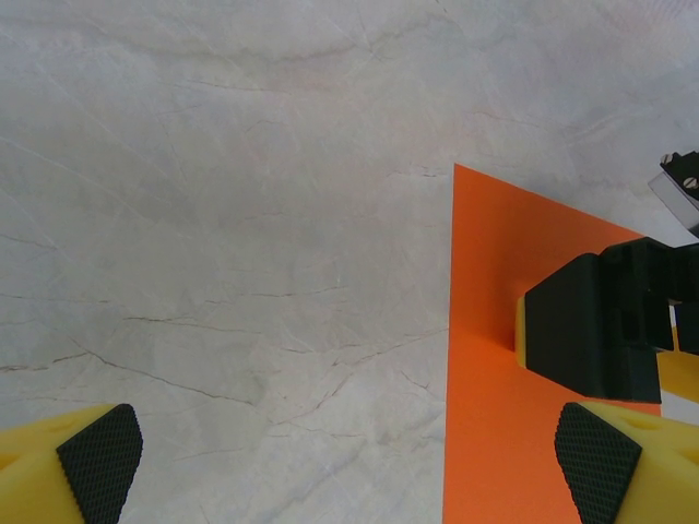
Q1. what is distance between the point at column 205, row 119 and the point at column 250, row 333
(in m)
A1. approx 0.089 m

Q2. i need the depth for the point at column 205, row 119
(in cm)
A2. About 17.4 cm.

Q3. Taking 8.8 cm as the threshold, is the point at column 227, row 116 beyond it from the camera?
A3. Yes

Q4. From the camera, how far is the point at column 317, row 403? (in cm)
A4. About 17.6 cm.

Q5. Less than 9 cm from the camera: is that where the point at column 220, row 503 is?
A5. No

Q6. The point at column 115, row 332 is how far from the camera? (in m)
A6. 0.146 m from the camera.

